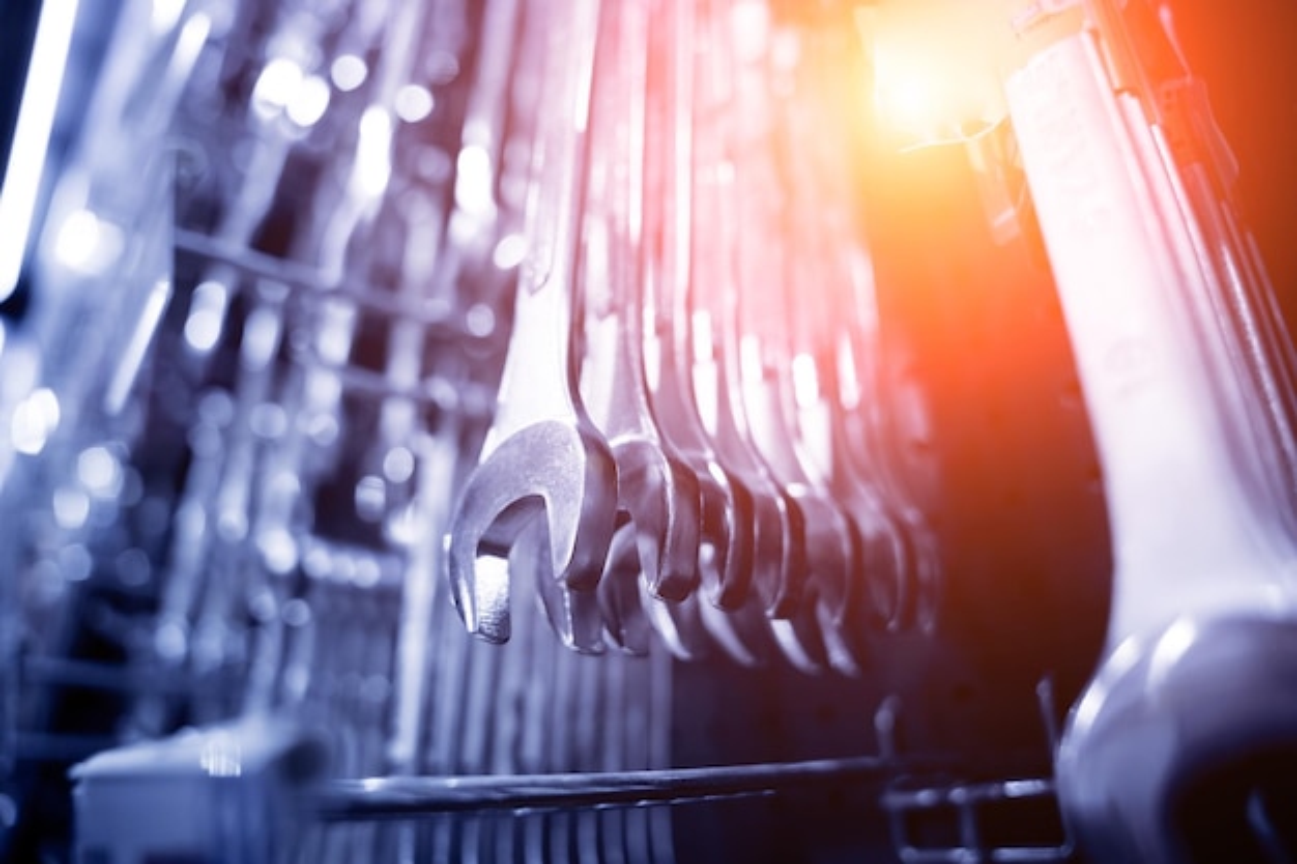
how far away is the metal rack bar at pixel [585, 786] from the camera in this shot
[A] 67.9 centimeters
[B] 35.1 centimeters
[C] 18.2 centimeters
B
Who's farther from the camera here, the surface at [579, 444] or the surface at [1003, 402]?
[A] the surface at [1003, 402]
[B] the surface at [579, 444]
A
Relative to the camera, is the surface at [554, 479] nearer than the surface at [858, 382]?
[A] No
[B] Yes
B
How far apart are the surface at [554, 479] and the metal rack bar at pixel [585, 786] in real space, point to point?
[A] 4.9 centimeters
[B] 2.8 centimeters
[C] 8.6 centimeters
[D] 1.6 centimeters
C
